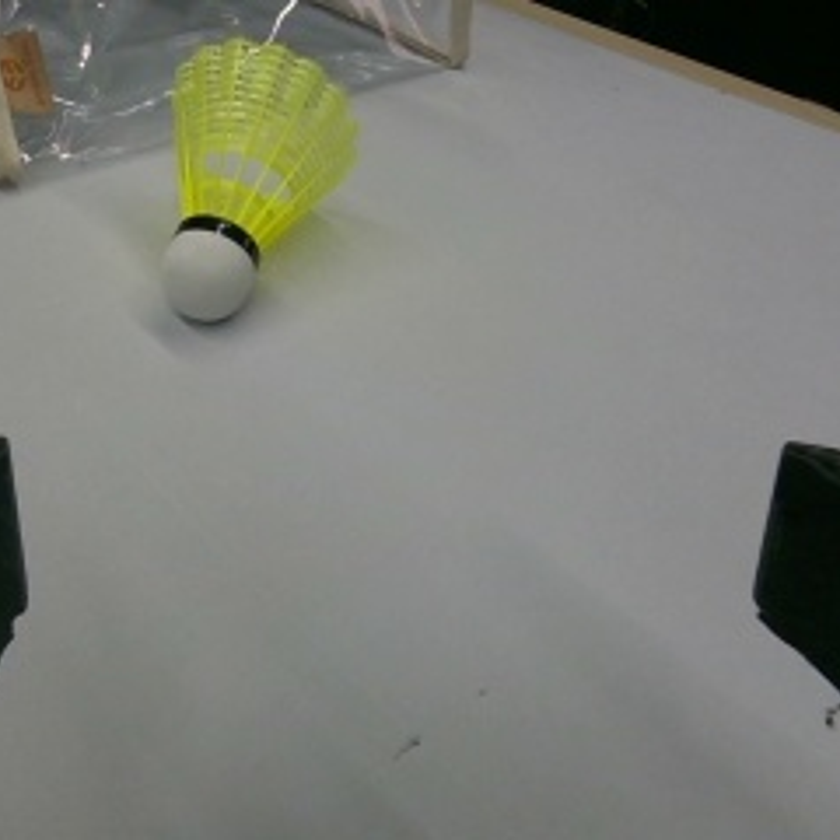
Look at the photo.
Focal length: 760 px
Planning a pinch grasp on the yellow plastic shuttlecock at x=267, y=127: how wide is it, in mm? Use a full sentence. The span of the yellow plastic shuttlecock at x=267, y=127 from edge to edge is 50 millimetres.
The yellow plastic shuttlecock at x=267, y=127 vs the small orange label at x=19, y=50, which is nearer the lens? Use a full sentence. Of the yellow plastic shuttlecock at x=267, y=127 and the small orange label at x=19, y=50, the lower depth value goes to the yellow plastic shuttlecock.
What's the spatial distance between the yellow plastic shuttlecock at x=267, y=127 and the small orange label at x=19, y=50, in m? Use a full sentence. The distance separating the yellow plastic shuttlecock at x=267, y=127 and the small orange label at x=19, y=50 is roughly 0.121 metres.
